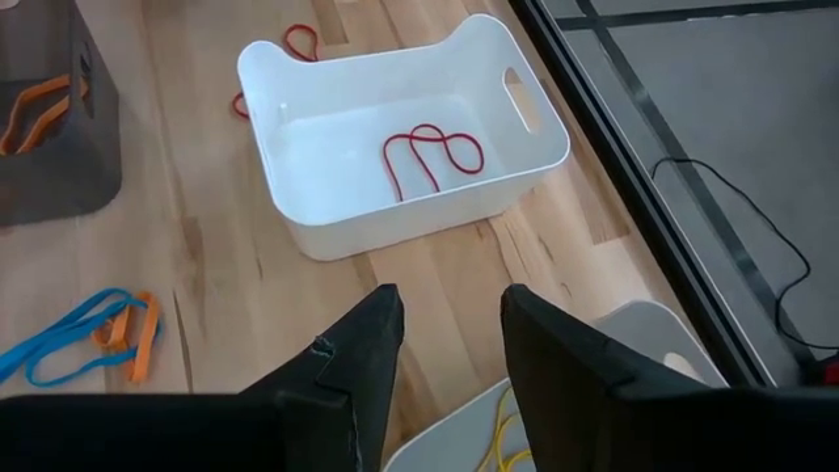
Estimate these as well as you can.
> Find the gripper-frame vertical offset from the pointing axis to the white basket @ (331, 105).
up 0.031 metres
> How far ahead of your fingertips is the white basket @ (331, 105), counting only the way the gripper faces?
0.262 metres
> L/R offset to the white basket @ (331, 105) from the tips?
left 0.082 metres
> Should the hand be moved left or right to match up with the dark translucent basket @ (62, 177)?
left
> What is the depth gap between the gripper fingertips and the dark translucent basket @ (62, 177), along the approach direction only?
0.149 metres
